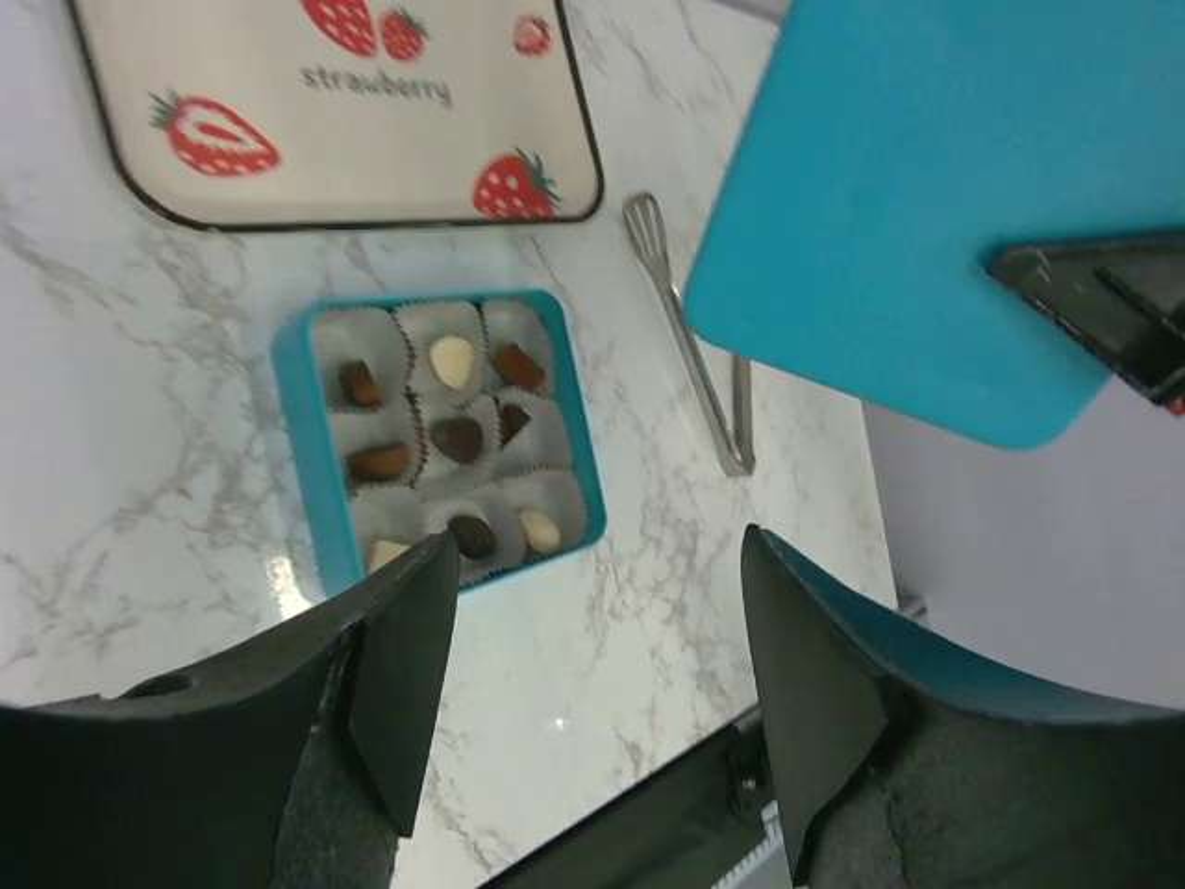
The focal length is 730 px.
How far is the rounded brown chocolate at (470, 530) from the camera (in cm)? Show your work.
Physical size: about 3.4 cm
Endpoints: (463, 515), (485, 559)
Size in the image = sqrt((485 - 463)^2 + (559 - 515)^2) = 49 px
Distance from the camera = focal length * physical size / size in the image = 730 * 3.4 / 49 = 50.7 cm
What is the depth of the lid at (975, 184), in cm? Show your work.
Physical size: about 14.6 cm
Endpoints: (754, 105), (1115, 234)
Size in the image = sqrt((1115 - 754)^2 + (234 - 105)^2) = 383 px
Distance from the camera = focal length * physical size / size in the image = 730 * 14.6 / 383 = 27.8 cm
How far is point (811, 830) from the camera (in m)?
0.093
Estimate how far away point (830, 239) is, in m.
0.289
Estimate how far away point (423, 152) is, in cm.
51.0
